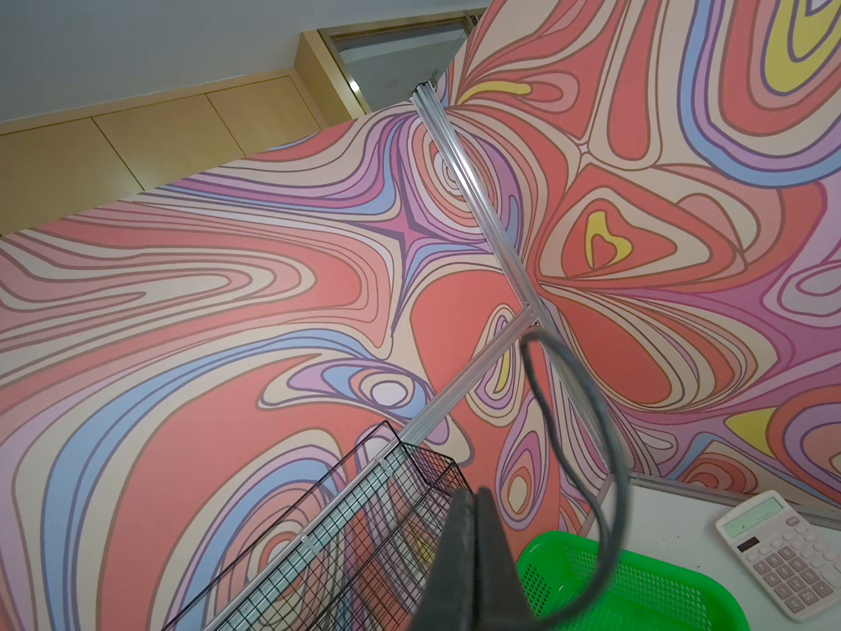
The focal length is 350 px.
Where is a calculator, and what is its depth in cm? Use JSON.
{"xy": [801, 568], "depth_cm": 52.7}
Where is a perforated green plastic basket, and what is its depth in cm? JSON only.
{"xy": [661, 597], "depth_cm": 56.6}
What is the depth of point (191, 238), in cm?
50.1
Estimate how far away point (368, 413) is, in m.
0.602
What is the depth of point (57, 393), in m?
0.406
